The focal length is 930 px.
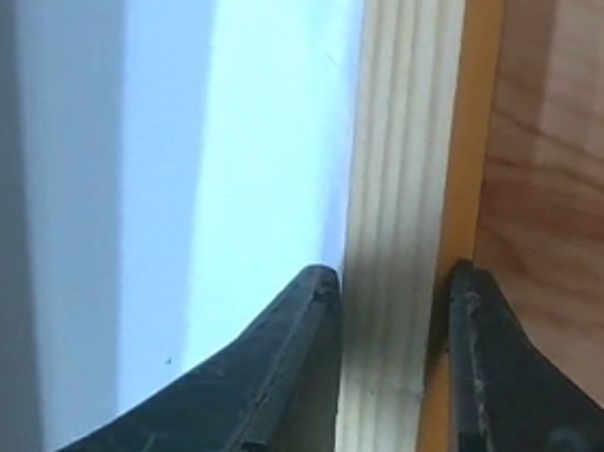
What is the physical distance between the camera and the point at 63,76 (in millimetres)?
179

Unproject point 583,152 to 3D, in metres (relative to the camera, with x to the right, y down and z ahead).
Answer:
(0.042, -0.011, 0.135)

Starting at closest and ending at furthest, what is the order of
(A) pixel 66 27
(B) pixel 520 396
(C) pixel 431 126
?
(B) pixel 520 396 < (C) pixel 431 126 < (A) pixel 66 27

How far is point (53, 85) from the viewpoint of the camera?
0.18 metres

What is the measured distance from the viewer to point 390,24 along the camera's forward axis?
0.13 metres

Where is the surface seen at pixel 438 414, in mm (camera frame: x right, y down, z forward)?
(23, 31, 152)

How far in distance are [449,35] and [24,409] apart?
0.14m

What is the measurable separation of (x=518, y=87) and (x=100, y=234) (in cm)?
9.0

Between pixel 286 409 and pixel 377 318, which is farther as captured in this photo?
pixel 377 318

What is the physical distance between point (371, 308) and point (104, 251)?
66 mm

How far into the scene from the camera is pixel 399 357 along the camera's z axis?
14.4cm

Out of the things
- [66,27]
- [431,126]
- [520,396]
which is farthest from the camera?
[66,27]

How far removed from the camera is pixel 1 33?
0.602ft

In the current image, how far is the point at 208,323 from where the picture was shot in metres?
0.18

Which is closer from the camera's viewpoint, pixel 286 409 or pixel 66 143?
pixel 286 409

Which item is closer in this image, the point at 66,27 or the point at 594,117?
the point at 594,117

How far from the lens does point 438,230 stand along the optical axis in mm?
136

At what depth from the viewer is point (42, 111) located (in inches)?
7.27

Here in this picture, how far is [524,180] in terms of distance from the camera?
141 mm

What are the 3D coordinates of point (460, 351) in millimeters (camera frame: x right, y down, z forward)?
(18, 14, 107)

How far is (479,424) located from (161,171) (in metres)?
0.10

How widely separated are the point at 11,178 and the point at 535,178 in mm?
108

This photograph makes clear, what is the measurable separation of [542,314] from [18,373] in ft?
0.40
